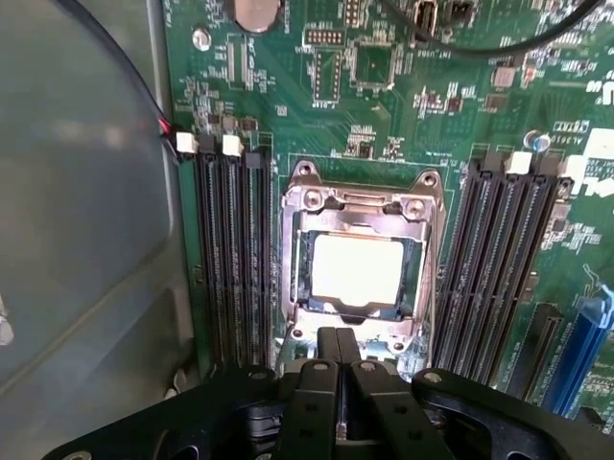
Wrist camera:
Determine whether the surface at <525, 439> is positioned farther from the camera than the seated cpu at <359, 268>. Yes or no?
no
